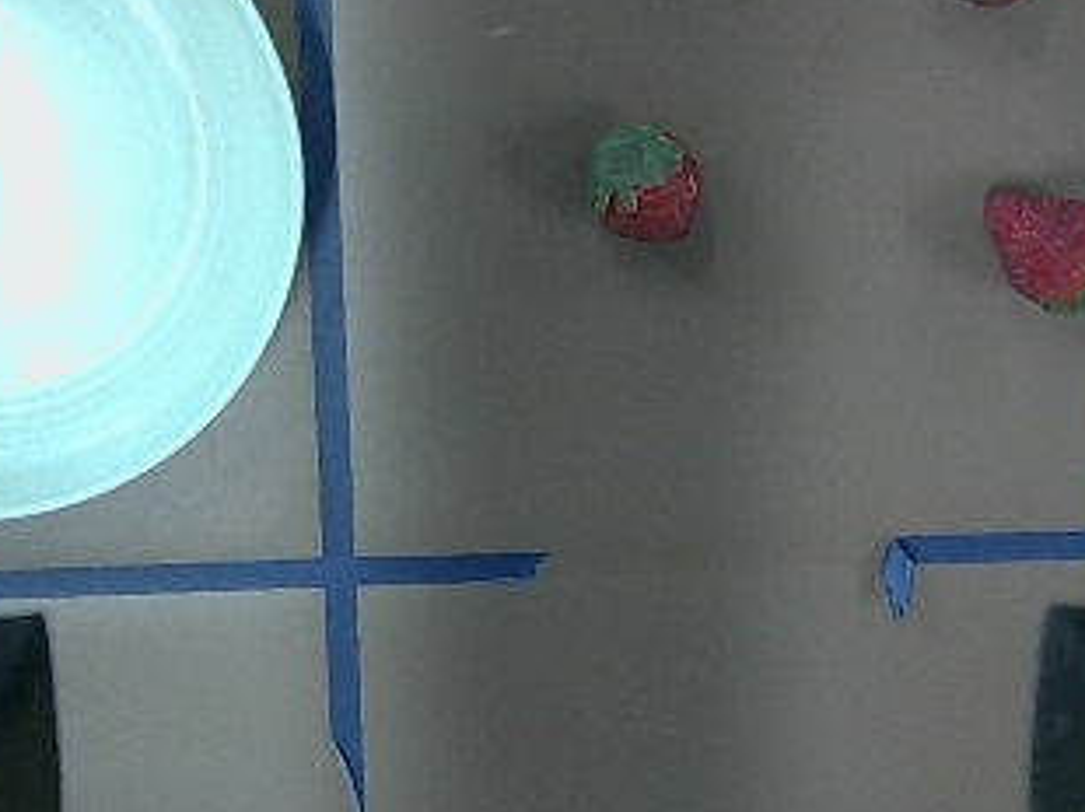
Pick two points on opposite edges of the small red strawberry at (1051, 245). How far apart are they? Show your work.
Actual size ≈ 3.1 cm
Opposite edges: (1040, 307), (1060, 197)
Size in pixels = √((1060 − 1040)² + (307 − 197)²) = 112 px
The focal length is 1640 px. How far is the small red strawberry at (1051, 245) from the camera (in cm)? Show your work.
Depth = focal length × actual size / size in pixels = 1640 × 3.1 / 112 = 45.4 cm
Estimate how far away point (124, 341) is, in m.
0.468
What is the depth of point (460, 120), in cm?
46.0
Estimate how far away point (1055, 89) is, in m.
0.459
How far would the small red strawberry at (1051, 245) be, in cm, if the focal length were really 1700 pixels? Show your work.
Depth = focal length × actual size / size in pixels = 1700 × 3.1 / 112 = 47.1 cm
